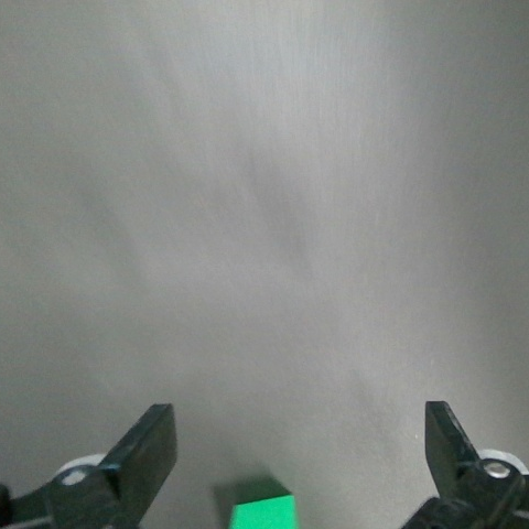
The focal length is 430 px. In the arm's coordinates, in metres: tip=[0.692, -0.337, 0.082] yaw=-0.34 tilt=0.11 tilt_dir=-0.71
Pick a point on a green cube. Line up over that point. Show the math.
Green cube: pixel (261, 511)
Going straight down, the gripper lands at: (296, 357)
Offset right in the image ≈ -0.024 m
Offset up in the image ≈ -0.091 m
Image right, in the arm's axes = (cos(yaw), sin(yaw)) = (cos(-0.34), sin(-0.34)) = (0.943, -0.333)
Image up, in the arm's axes = (-sin(yaw), cos(yaw)) = (0.333, 0.943)
Move = offset right · image right + offset up · image up = -0.024 · (0.943, -0.333) + (-0.091) · (0.333, 0.943) = (-0.053, -0.078) m
New position = tip + move = (0.692, -0.337) + (-0.053, -0.078) = (0.639, -0.415) m
Distance to move = √((-0.053)² + (-0.078)²) = 0.094 m
Lined up before the move (within 0.02 m)? 0.094 ≥ 0.02, so no
